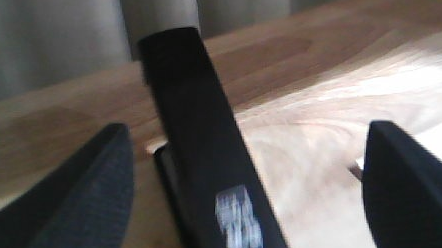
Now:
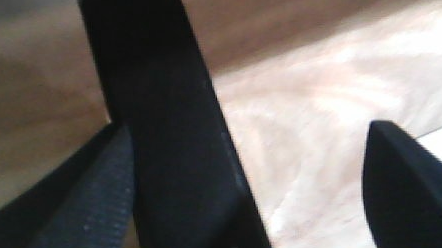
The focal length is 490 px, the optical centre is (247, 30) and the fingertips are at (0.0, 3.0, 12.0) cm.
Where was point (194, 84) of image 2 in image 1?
[216, 96]
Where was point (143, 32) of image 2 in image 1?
[179, 64]
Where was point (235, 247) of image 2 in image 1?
[243, 185]
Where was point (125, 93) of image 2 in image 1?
[169, 102]
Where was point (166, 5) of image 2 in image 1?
[193, 48]
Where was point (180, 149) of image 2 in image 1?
[206, 135]
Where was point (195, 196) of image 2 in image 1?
[217, 162]
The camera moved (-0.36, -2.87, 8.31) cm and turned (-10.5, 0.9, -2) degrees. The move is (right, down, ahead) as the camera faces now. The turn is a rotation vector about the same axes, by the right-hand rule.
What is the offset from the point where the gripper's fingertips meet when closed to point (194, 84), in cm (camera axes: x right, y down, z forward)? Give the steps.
Same point in image 1: (216, 96)
Lens distortion: small
Without the rotation = (216, 96) rotated by (10.5, -0.9, 2) degrees = (208, 5)
Disparity in y = 5 − 84 = -79 px
Pixels from centre = 5 − 30 = -25 px
Depth = (focal length × move down − pixels from centre × move ahead) ÷ disparity = (490 × (-2.87) − (-25) × 8.31) ÷ (-79) = (-1406.3 − (-207.75)) ÷ (-79) = -1198.55 ÷ (-79) = 15.2 cm
Right of the camera = (x − centre x) × depth ÷ focal length = (194 − 247) × 15.2 ÷ 490 = -1.6 cm
Down from the camera = (y − centre y) × depth ÷ focal length = (84 − 30) × 15.2 ÷ 490 = 1.7 cm
Offset = (right, down, depth) − fingertips = (-1.6, 1.7, 15.2) − (0.0, 3.0, 12.0) = (-1.6, -1.3, 3.2) cm
Between the fingers? no
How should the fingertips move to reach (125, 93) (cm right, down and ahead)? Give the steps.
Same point in image 1: (169, 102)
Lens distortion: small
Without the rotation = (169, 102) rotated by (10.5, -0.9, 2) degrees = (161, 9)
Disparity in y = 9 − 93 = -84 px
Pixels from centre = 9 − 30 = -21 px
Depth = (focal length × move down − pixels from centre × move ahead) ÷ disparity = (490 × (-2.87) − (-21) × 8.31) ÷ (-84) = (-1406.3 − (-174.51)) ÷ (-84) = -1231.79 ÷ (-84) = 14.7 cm
Right of the camera = (x − centre x) × depth ÷ focal length = (125 − 247) × 14.7 ÷ 490 = -3.7 cm
Down from the camera = (y − centre y) × depth ÷ focal length = (93 − 30) × 14.7 ÷ 490 = 1.9 cm
Offset = (right, down, depth) − fingertips = (-3.7, 1.9, 14.7) − (0.0, 3.0, 12.0) = (-3.7, -1.1, 2.7) cm
Between the fingers? no
